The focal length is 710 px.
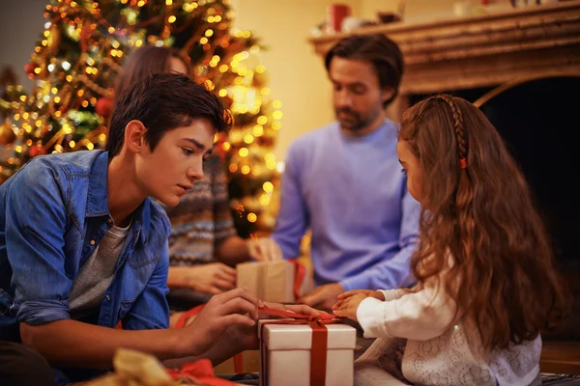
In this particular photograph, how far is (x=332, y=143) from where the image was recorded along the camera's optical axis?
9.79 feet

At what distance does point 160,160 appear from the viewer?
1654 millimetres

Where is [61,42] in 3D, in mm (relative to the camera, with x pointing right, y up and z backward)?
(-982, 646, -3033)

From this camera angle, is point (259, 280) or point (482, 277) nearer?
point (482, 277)

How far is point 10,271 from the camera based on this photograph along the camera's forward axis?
1.62 meters

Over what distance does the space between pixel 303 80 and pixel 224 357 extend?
3.53 metres

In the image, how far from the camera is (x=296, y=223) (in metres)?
3.02

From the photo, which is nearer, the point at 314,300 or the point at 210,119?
the point at 210,119

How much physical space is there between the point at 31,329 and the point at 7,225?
24cm

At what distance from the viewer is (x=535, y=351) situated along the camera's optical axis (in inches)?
64.6

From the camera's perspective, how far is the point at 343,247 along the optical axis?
2828 millimetres

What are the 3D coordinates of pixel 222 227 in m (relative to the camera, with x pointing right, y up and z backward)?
(-0.26, -0.13, -2.77)

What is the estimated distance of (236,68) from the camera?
3672mm

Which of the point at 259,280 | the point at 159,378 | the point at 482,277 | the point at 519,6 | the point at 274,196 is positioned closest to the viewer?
the point at 159,378

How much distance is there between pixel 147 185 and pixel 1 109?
139cm

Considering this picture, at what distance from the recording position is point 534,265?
1.55 meters

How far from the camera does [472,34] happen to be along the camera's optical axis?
382 centimetres

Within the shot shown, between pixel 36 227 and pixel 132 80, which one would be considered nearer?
pixel 36 227

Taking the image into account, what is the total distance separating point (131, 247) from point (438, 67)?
2.75 meters

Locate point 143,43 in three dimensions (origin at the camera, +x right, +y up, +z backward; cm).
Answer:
(-69, 70, -332)

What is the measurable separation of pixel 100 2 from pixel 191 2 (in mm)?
498

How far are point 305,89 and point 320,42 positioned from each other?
842mm

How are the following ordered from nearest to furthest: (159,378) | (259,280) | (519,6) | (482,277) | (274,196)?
(159,378), (482,277), (259,280), (519,6), (274,196)
